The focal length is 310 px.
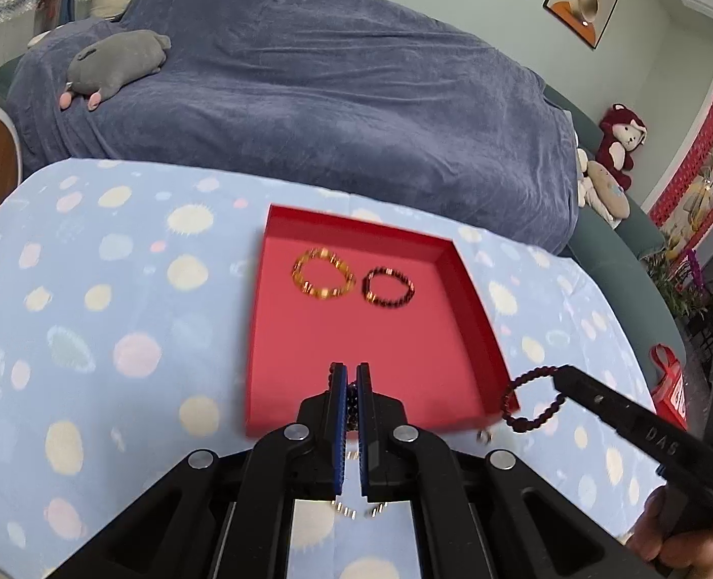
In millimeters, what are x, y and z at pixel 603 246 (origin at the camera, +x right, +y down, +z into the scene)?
(1105, -191, 1059)

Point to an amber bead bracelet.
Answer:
(323, 281)

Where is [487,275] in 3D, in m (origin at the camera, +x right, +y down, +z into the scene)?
(0.210, -0.023, 0.467)

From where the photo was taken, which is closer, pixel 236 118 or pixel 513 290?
pixel 513 290

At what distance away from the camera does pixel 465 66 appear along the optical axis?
1082 millimetres

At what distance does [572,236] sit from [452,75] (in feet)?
2.872

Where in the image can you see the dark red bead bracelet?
(533, 397)

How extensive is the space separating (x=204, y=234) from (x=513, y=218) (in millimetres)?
1048

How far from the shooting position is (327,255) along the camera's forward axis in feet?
1.212

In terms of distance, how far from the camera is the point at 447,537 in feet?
0.132

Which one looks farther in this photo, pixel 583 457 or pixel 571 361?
pixel 571 361

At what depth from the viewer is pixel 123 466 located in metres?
0.158

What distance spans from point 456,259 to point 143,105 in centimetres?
93.4

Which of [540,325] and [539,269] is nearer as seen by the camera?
[540,325]

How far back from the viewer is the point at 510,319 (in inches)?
16.40

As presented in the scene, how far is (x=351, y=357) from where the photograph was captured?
296 mm

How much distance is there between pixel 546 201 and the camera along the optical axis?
1059 millimetres

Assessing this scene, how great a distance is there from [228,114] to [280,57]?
16.87 inches

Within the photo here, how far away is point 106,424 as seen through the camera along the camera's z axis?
0.171 m
